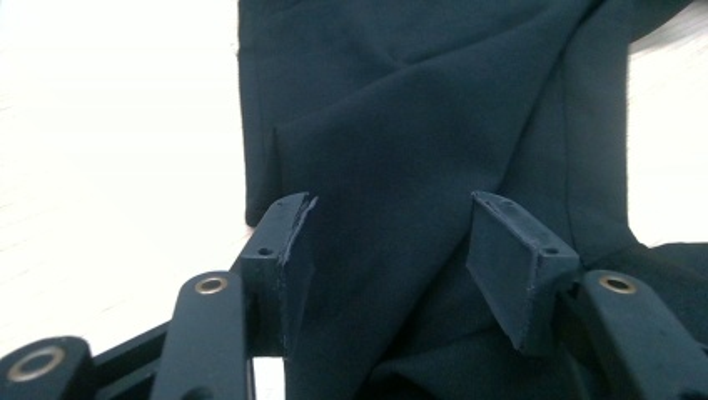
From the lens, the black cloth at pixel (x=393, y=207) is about 14.3 cm away.
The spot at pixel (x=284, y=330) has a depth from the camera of 7.4 cm.
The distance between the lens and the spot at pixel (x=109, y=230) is 17.2 cm.
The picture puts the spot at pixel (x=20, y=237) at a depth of 17.3 cm.
